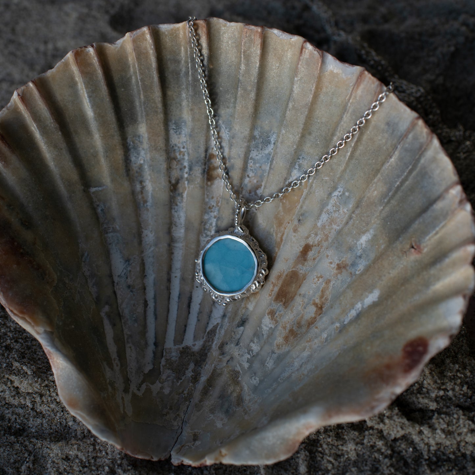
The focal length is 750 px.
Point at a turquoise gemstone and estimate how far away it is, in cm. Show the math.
Position in the image: (229, 265)
Opposite edges: (216, 240), (242, 290)
Apparent span = √((242 − 216)² + (290 − 240)²) = 56 px
Real span ≈ 1.3 cm
Distance from the camera = focal length × real span ÷ apparent span = 750 × 1.3 ÷ 56 = 17.4 cm
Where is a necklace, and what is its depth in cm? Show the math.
Position in the image: (234, 244)
Opposite edges: (194, 16), (225, 304)
Apparent span = √((225 − 194)² + (304 − 16)²) = 290 px
Real span ≈ 6.6 cm
Distance from the camera = focal length × real span ÷ apparent span = 750 × 6.6 ÷ 290 = 17.1 cm
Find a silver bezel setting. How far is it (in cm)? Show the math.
Position in the image: (258, 262)
Opposite edges: (216, 302), (249, 234)
Apparent span = √((249 − 216)² + (302 − 234)²) = 76 px
Real span ≈ 1.7 cm
Distance from the camera = focal length × real span ÷ apparent span = 750 × 1.7 ÷ 76 = 16.8 cm
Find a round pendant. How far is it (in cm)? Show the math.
Position in the image: (231, 266)
Opposite edges: (215, 301), (247, 230)
Apparent span = √((247 − 215)² + (301 − 230)²) = 78 px
Real span ≈ 1.8 cm
Distance from the camera = focal length × real span ÷ apparent span = 750 × 1.8 ÷ 78 = 17.3 cm
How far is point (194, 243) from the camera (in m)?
0.179
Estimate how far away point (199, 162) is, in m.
0.179
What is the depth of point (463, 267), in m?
0.141
